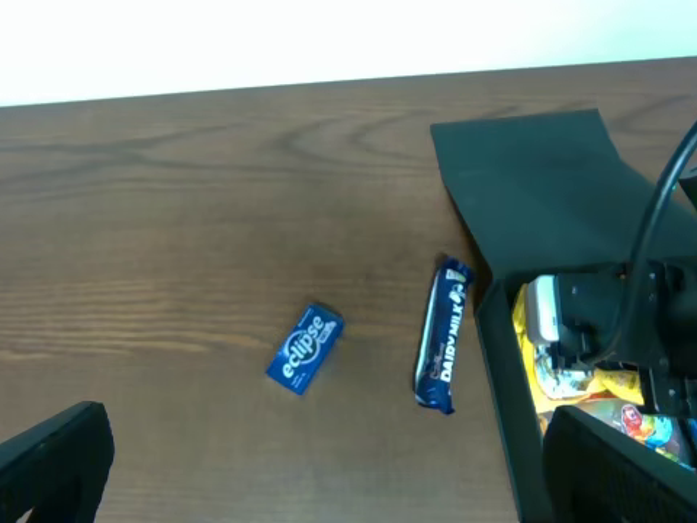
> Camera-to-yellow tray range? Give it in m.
This photo doesn't show any yellow tray.
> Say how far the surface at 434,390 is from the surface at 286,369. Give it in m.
About 0.129 m.
